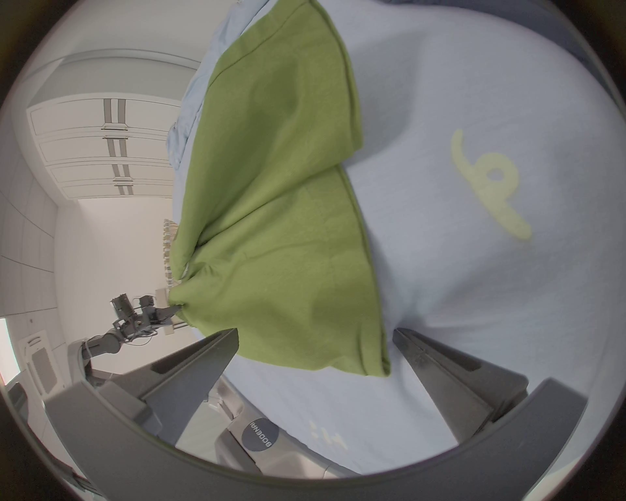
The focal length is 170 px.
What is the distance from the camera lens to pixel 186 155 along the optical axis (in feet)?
1.789

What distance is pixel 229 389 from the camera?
0.362m

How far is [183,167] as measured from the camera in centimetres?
57.4

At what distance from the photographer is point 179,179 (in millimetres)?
671

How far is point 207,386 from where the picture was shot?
2.17 inches
